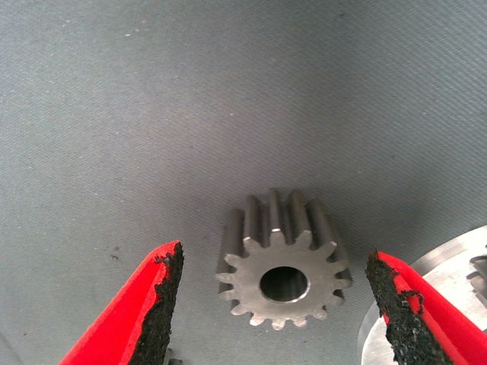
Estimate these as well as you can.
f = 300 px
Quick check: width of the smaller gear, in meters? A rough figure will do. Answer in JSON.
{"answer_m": 0.04}

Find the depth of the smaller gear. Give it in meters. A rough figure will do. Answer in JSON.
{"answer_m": 0.10}

